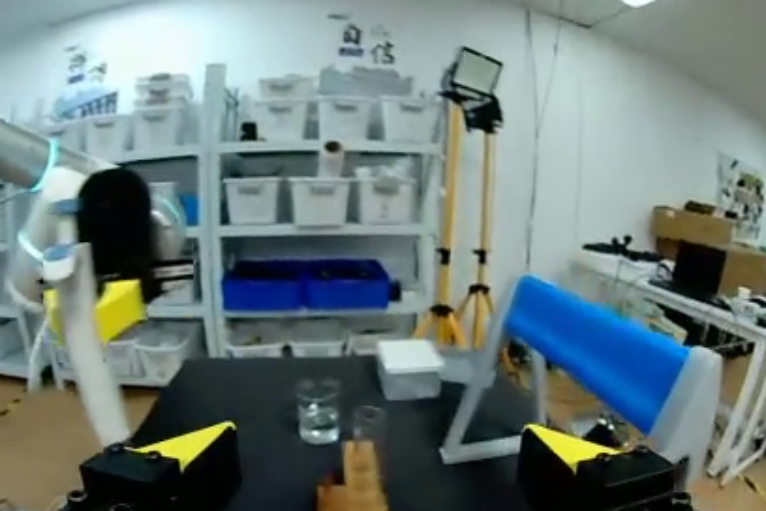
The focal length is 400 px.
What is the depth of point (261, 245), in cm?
242.6
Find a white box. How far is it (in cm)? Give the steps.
Position in the image: (321, 198)
Endpoints: (293, 201), (348, 201)
Size in the image = 348 − 293 = 55 px
Physical size ≈ 25.8 cm
Distance from the camera = focal length × physical size / size in the image = 400 × 25.8 / 55 = 187.6 cm
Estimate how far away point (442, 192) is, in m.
1.90
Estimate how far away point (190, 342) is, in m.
2.03
